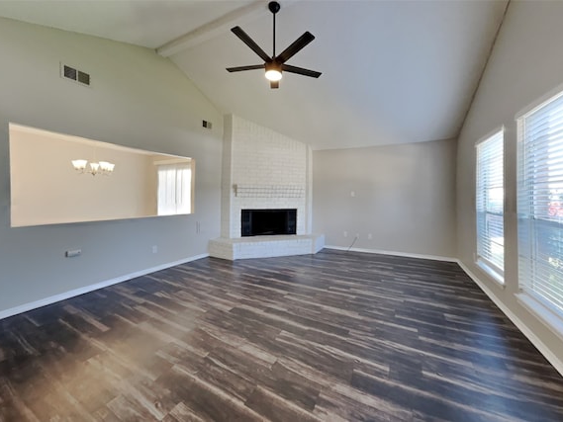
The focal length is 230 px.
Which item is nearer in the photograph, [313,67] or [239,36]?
[239,36]

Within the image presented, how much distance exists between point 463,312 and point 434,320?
0.46 metres

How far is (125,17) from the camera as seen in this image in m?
2.76

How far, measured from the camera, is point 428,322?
2.29 metres

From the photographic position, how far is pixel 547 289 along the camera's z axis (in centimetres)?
187

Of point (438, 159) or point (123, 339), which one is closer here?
point (123, 339)

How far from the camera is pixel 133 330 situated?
223 centimetres

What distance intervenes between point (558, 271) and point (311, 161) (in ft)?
15.6

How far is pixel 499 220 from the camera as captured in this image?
275 cm

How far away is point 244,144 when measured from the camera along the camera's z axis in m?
5.22

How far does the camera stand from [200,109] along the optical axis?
461cm

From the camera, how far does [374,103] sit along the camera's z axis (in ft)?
12.4

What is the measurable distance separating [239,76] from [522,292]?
4.61 meters

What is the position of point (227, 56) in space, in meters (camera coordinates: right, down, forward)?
(-0.83, -2.39, 3.63)

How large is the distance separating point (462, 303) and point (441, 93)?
295 centimetres

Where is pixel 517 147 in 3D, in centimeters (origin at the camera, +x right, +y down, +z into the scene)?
(235, -63, 223)

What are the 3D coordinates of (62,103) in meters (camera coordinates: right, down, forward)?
(-2.55, -1.26, 2.82)

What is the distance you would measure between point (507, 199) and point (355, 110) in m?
2.58

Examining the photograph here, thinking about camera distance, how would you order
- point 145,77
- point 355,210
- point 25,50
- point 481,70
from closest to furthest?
1. point 25,50
2. point 481,70
3. point 145,77
4. point 355,210

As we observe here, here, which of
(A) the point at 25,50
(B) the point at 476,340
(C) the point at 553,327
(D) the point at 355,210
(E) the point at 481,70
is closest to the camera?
(C) the point at 553,327

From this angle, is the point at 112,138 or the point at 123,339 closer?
the point at 123,339

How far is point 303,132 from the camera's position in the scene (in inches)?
205

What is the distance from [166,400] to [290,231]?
4.41 metres
